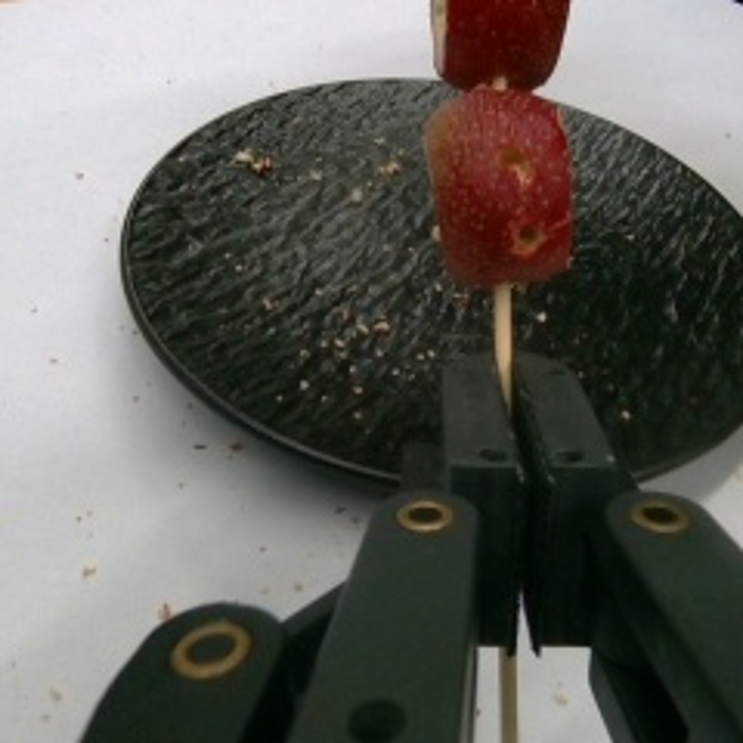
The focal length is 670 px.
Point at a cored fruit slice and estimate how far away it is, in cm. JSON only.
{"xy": [493, 131], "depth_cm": 9.1}
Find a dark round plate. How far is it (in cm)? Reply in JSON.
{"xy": [304, 314], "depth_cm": 19.9}
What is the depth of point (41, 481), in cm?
16.5
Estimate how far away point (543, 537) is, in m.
0.08
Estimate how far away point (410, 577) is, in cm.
6.3
